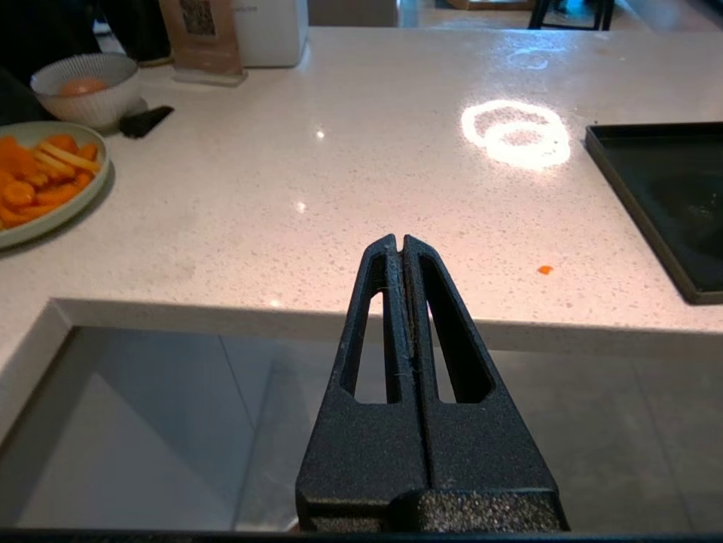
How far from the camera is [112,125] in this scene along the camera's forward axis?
0.539 meters

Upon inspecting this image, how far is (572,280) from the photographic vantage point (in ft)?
1.294

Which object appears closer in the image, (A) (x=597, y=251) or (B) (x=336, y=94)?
(A) (x=597, y=251)

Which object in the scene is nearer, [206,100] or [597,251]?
[597,251]

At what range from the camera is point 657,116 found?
57.8 cm

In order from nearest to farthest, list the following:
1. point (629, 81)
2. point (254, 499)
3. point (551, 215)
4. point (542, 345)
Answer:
point (542, 345), point (551, 215), point (629, 81), point (254, 499)

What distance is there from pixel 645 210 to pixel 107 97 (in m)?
0.534

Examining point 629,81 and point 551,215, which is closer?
point 551,215

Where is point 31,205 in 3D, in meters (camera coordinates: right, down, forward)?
(-0.288, -0.057, 0.421)

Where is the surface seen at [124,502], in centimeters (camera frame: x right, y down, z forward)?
(-26.2, 25.5, 52.9)

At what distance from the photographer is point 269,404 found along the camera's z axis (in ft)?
3.874

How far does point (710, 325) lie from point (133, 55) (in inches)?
28.80

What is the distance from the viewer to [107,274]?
0.398m

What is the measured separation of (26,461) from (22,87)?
402mm

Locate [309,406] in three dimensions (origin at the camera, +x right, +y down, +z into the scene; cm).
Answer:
(-12.9, 32.6, 118.0)

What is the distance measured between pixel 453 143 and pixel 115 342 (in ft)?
1.352

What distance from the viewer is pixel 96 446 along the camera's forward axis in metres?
0.472

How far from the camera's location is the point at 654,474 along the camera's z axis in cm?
106.9

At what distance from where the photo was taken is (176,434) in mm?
652

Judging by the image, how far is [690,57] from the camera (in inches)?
27.43

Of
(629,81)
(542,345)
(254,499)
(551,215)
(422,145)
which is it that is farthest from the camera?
(254,499)

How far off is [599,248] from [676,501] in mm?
915

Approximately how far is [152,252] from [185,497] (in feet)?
1.458
